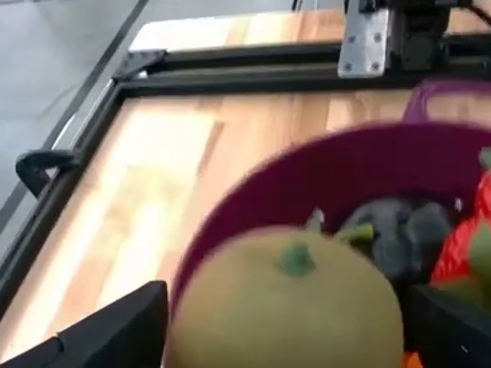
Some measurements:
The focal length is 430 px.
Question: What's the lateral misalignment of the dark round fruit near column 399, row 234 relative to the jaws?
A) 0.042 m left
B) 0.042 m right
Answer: B

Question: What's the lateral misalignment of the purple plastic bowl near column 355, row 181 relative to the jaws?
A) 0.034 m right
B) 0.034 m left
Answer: A

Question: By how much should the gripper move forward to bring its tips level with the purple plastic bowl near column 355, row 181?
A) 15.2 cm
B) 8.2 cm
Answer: B

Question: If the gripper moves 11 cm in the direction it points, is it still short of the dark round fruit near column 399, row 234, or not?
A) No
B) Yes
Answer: A

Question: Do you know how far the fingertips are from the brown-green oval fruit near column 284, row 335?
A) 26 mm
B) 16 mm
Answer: A

